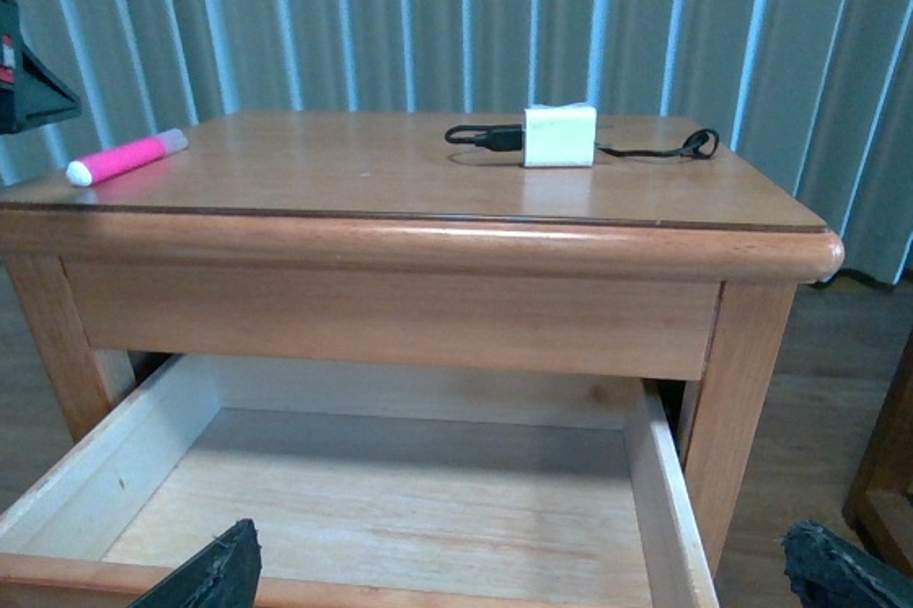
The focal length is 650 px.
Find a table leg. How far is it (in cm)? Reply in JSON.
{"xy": [755, 308], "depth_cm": 35.1}
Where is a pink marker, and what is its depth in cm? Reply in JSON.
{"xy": [98, 167], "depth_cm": 41.2}
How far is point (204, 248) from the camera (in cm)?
35.3
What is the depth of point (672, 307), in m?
0.353
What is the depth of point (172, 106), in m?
1.632
